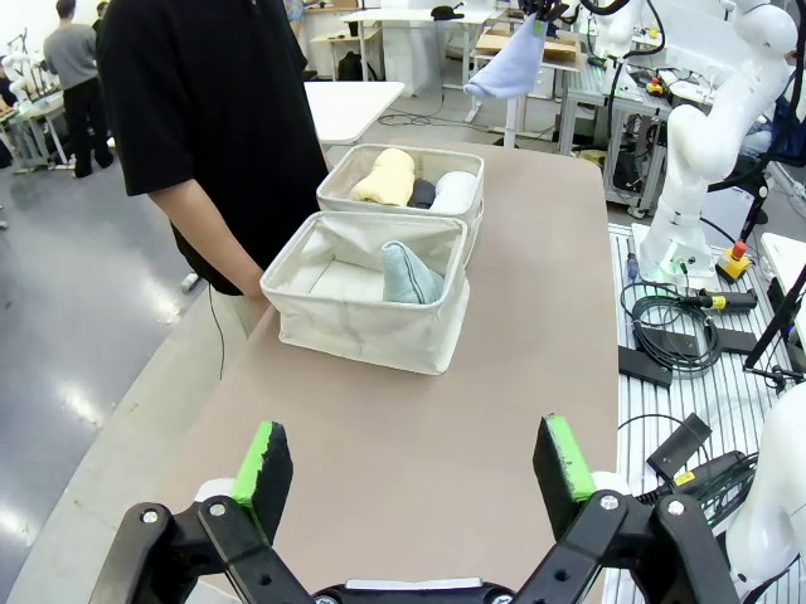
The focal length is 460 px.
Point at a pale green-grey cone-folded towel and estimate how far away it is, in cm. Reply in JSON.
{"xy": [408, 271], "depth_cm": 58.2}
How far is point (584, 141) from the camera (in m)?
2.88
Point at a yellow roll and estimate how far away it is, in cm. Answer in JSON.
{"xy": [384, 175], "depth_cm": 82.3}
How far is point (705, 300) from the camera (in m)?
0.90
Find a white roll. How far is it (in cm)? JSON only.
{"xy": [454, 193], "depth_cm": 83.4}
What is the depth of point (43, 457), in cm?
148.8
